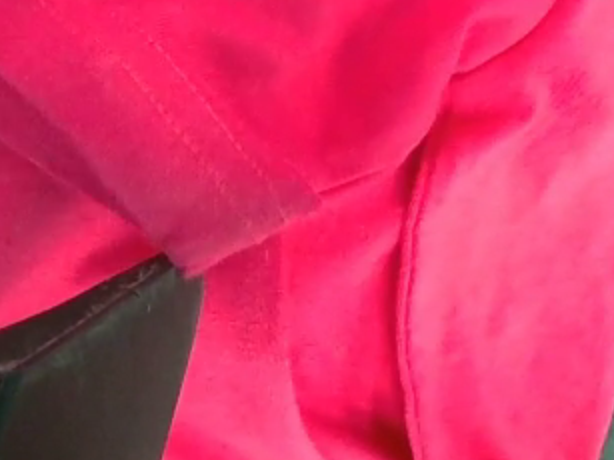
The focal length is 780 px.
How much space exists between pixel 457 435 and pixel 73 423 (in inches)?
5.61

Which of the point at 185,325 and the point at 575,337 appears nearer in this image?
the point at 185,325

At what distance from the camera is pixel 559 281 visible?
0.717 feet

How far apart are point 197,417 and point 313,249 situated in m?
0.044

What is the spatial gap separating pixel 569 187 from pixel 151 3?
0.384ft

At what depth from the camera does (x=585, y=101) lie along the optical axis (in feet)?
0.611

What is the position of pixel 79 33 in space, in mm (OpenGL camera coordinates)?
(-38, 34, -137)

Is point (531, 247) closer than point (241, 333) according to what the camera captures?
No

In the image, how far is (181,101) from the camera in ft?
0.474

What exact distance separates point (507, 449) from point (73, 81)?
0.545 ft

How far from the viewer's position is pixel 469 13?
162 millimetres

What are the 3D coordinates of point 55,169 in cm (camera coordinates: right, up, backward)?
(-4.3, 1.1, -14.2)

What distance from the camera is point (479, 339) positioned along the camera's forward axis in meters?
0.214

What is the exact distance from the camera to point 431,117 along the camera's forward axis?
16.8 centimetres

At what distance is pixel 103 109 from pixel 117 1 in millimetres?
21

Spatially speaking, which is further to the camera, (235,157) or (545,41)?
(545,41)

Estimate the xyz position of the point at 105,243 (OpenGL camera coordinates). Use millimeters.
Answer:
(-37, -2, -152)

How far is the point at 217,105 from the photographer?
15.0 cm

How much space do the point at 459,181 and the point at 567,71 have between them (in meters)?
0.037

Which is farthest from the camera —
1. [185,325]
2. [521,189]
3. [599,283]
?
[599,283]

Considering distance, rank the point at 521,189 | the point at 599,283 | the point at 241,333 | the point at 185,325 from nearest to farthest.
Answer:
the point at 185,325 < the point at 241,333 < the point at 521,189 < the point at 599,283

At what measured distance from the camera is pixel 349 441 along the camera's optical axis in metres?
0.207

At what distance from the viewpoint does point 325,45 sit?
16.2cm
